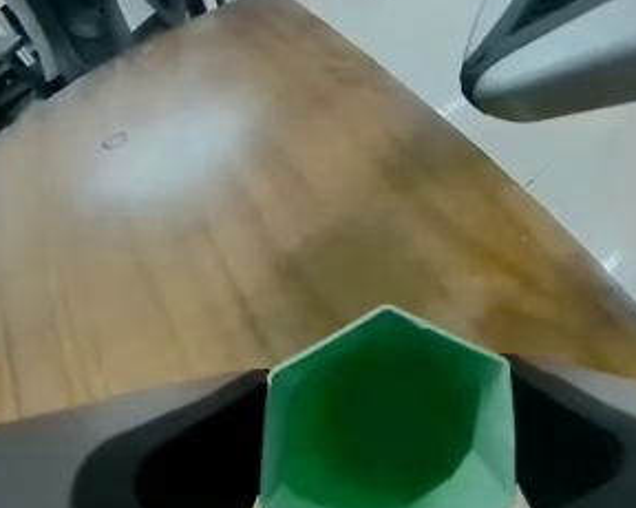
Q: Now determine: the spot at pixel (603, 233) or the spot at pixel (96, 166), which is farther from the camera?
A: the spot at pixel (603, 233)
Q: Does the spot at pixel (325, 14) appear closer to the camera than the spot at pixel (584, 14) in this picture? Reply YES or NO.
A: NO
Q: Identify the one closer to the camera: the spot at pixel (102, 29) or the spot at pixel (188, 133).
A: the spot at pixel (188, 133)
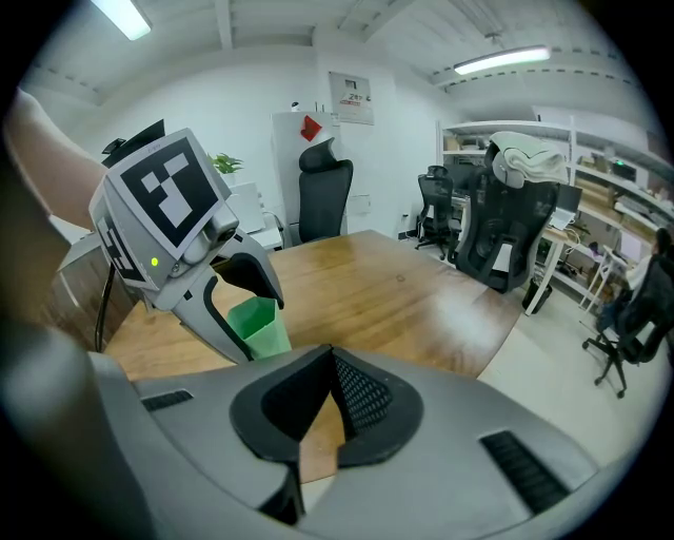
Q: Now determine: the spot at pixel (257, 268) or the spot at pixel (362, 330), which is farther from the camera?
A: the spot at pixel (362, 330)
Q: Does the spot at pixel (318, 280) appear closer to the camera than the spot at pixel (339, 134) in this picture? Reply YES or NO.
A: YES
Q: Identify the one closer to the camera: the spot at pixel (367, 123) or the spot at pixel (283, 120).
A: the spot at pixel (283, 120)
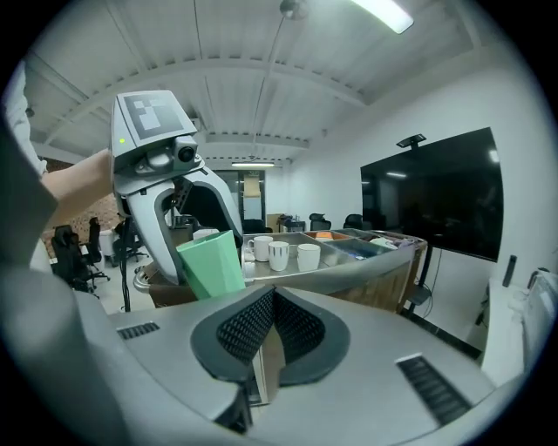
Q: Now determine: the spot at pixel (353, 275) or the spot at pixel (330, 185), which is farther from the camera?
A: the spot at pixel (330, 185)
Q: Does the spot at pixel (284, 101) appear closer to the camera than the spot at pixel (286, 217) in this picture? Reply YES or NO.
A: YES
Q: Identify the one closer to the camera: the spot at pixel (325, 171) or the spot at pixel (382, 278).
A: the spot at pixel (382, 278)
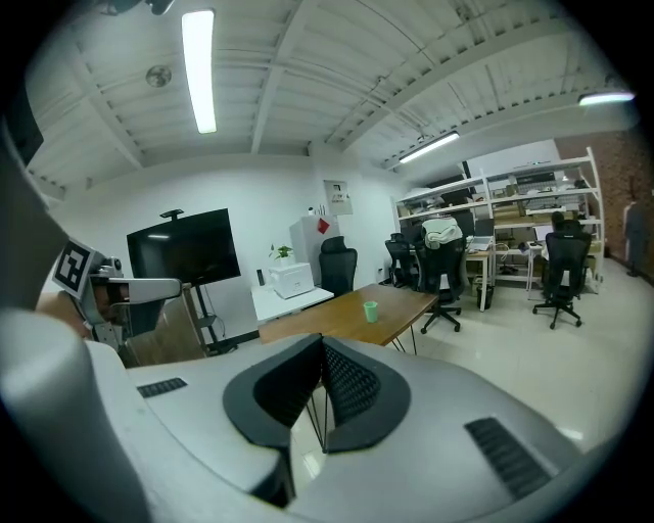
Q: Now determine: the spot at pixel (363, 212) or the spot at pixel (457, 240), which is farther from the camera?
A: the spot at pixel (363, 212)
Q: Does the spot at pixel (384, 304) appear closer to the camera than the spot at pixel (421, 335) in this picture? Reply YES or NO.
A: YES
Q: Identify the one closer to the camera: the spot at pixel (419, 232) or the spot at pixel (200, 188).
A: the spot at pixel (200, 188)
